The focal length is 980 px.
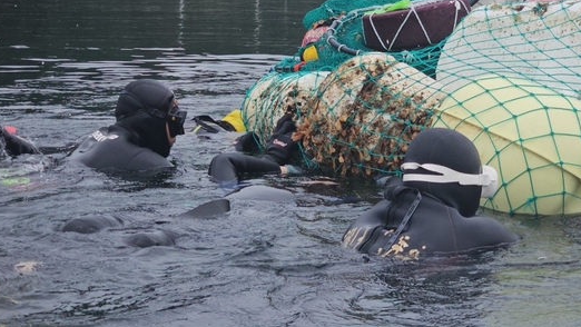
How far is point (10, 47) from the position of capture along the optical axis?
2174 cm

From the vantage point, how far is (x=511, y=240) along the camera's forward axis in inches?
241

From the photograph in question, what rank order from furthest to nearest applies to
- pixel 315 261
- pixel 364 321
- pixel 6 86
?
pixel 6 86
pixel 315 261
pixel 364 321

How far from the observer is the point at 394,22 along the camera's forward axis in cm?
1000

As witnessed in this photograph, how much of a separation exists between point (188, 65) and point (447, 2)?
9350 mm

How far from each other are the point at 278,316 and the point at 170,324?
0.57m

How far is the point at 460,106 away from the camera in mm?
7526

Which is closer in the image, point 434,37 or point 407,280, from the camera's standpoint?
point 407,280

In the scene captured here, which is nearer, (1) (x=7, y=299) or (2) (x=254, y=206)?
(1) (x=7, y=299)

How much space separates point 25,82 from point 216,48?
24.4 feet

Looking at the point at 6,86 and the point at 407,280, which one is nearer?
the point at 407,280

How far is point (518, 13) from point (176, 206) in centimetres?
358

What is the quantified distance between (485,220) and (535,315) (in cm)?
95

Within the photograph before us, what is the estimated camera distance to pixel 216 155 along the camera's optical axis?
9.35m

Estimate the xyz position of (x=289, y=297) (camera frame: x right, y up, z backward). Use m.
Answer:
(0.00, -0.74, -5.40)

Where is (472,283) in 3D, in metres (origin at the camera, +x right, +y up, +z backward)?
(1.03, -0.68, -5.57)

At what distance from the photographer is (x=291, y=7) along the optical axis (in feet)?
129

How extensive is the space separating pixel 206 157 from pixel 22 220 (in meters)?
2.99

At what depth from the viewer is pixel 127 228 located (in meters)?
6.58

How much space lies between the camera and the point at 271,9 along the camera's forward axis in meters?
37.5

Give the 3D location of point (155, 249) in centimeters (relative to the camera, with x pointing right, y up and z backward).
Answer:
(-85, -54, -613)

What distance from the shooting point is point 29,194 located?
771 cm

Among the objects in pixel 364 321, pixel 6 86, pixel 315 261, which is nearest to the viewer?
pixel 364 321
